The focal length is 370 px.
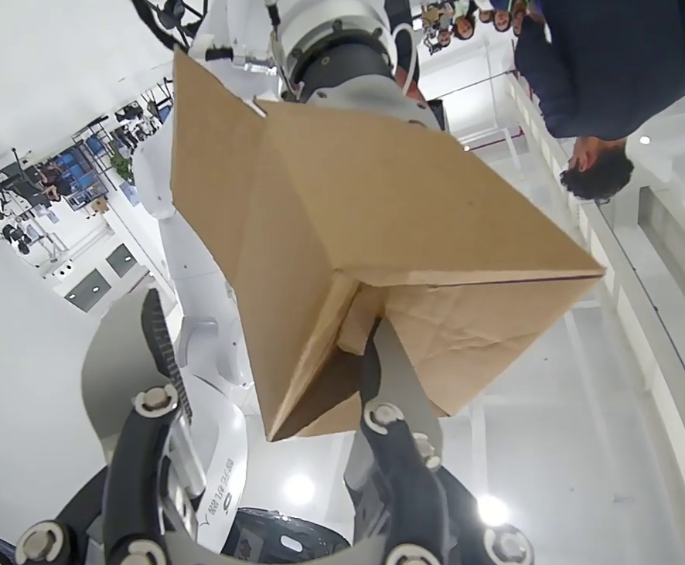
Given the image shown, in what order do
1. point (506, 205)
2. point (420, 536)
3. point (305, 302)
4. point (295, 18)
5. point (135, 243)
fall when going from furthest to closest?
point (135, 243) > point (295, 18) > point (506, 205) > point (305, 302) > point (420, 536)

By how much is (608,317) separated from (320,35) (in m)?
6.197

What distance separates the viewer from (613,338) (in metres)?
5.152

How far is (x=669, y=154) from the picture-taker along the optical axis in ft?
17.475

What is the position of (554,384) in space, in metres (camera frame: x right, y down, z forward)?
(2.751, 1.336, 5.168)

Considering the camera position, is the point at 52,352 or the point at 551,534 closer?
the point at 52,352

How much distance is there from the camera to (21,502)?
236 mm

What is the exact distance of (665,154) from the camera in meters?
5.385

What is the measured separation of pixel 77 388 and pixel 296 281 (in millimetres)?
318

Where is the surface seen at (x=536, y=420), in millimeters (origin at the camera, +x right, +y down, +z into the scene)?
(2476, 1758, 4976)

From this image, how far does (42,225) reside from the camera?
5394 mm

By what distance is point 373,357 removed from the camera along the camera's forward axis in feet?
0.335

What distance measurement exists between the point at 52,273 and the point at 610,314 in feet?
28.184

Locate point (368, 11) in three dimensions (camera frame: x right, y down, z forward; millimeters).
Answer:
(14, -156, 233)

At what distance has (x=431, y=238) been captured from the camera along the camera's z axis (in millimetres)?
94

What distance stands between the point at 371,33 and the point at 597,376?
5.892m

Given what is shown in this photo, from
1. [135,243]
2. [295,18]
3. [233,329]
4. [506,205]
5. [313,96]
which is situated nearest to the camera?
[506,205]

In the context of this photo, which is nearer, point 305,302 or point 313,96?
point 305,302

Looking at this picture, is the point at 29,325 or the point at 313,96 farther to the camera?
the point at 29,325

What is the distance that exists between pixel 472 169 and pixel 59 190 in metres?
7.273

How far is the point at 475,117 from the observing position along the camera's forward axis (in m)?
8.140

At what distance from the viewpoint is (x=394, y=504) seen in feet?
0.222

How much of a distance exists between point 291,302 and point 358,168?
0.042m
